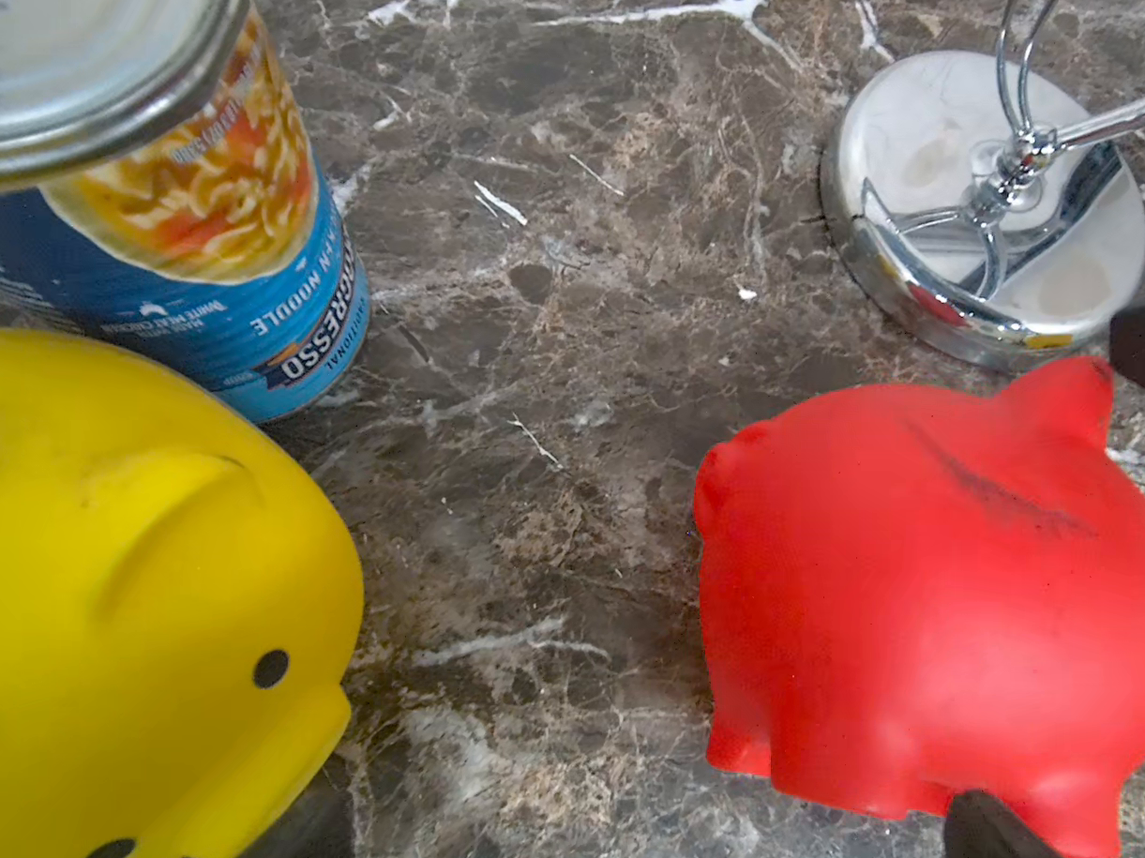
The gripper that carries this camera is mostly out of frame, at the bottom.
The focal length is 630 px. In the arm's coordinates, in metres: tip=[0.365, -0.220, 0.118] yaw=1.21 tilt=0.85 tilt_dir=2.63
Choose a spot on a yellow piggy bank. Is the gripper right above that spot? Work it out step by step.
Yellow piggy bank: at (60, 576)
Where the gripper would land: (585, 778)
Gap right in the image ≈ -0.091 m
Gap up in the image ≈ 0.034 m
Image right, in the arm's axes = (cos(yaw), sin(yaw)) = (cos(1.21), sin(1.21)) = (0.353, 0.936)
Image up, in the arm's axes = (-sin(yaw), cos(yaw)) = (-0.936, 0.353)
Move = gap right · image right + gap up · image up = -0.091 · (0.353, 0.936) + 0.034 · (-0.936, 0.353) = (-0.064, -0.073) m
Target = tip + move = (0.365, -0.220) + (-0.064, -0.073) = (0.301, -0.293) m
Distance to move = √((-0.064)² + (-0.073)²) = 0.097 m
Lined up (within 0.02 m)? 0.097 ≥ 0.02, so no
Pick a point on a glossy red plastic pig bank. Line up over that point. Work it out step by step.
Glossy red plastic pig bank: at (947, 630)
Where the gripper would land: (585, 778)
Gap right in the image ≈ 0.057 m
Gap up in the image ≈ 0.029 m
Image right, in the arm's axes = (cos(yaw), sin(yaw)) = (cos(1.21), sin(1.21)) = (0.353, 0.936)
Image up, in the arm's axes = (-sin(yaw), cos(yaw)) = (-0.936, 0.353)
Move = gap right · image right + gap up · image up = 0.057 · (0.353, 0.936) + 0.029 · (-0.936, 0.353) = (-0.007, 0.064) m
Target = tip + move = (0.365, -0.220) + (-0.007, 0.064) = (0.358, -0.156) m
Distance to move = √((-0.007)² + 0.064²) = 0.064 m
Lined up already (within 0.02 m)? 0.064 ≥ 0.02, so no
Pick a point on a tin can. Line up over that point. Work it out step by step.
Tin can: at (28, 67)
Where the gripper would land: (585, 778)
Gap right in the image ≈ -0.112 m
Gap up in the image ≈ 0.117 m
Image right, in the arm's axes = (cos(yaw), sin(yaw)) = (cos(1.21), sin(1.21)) = (0.353, 0.936)
Image up, in the arm's axes = (-sin(yaw), cos(yaw)) = (-0.936, 0.353)
Move = gap right · image right + gap up · image up = -0.112 · (0.353, 0.936) + 0.117 · (-0.936, 0.353) = (-0.149, -0.064) m
Target = tip + move = (0.365, -0.220) + (-0.149, -0.064) = (0.216, -0.284) m
Distance to move = √((-0.149)² + (-0.064)²) = 0.162 m
Lined up already (within 0.02 m)? 0.162 ≥ 0.02, so no
